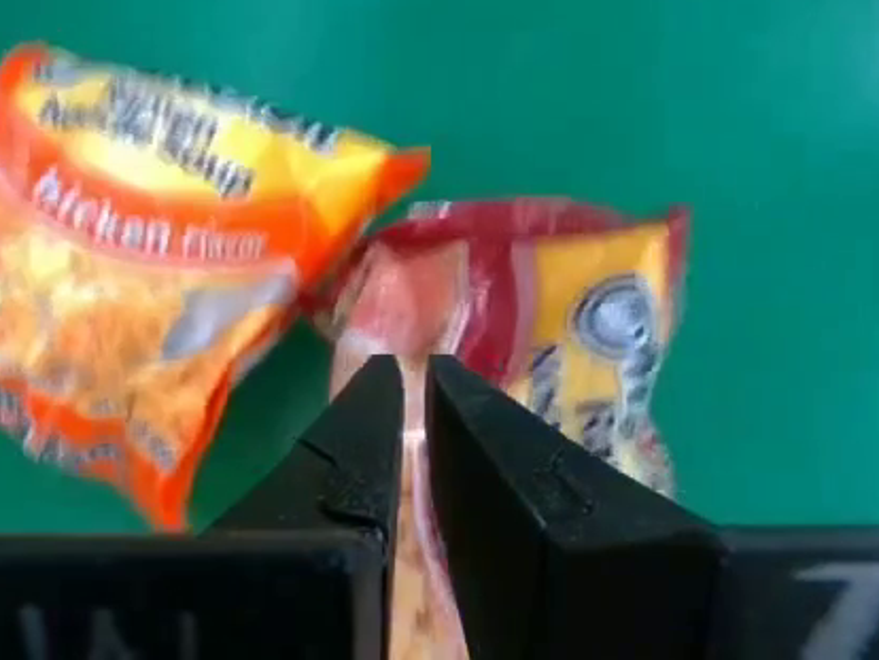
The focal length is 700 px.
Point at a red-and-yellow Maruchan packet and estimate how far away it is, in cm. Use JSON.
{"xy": [73, 289], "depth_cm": 16.9}
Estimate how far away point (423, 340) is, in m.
0.160
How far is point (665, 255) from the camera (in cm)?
16.8
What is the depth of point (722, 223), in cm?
21.8
